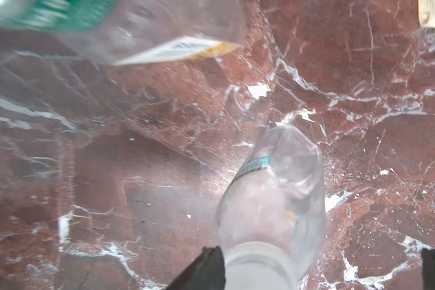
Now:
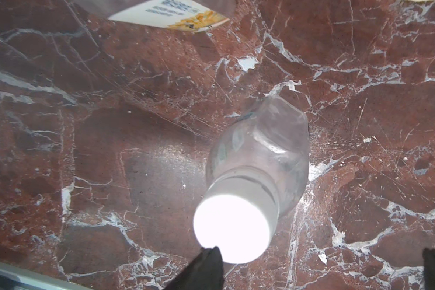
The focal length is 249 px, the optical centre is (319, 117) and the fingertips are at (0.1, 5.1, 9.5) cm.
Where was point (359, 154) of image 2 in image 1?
[375, 186]
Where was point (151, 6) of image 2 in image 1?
[159, 51]
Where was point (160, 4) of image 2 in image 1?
[169, 49]
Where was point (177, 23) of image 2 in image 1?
[186, 57]
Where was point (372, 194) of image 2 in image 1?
[388, 228]
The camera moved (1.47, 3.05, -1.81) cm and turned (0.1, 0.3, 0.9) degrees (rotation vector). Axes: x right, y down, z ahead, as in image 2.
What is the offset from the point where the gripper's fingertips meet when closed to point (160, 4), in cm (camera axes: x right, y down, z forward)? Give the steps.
In image 1: (169, 49)
Lens distortion: small, but non-square pixels can throw off triangulation
Estimated depth ≈ 14.8 cm
Right of the camera ≈ -9.5 cm
Down from the camera ≈ -6.2 cm
Offset = (right, down, depth) - fingertips = (-9.5, -6.2, 14.8) - (0.1, 5.1, 9.5) = (-9.6, -11.3, 5.3) cm
Between the fingers? no
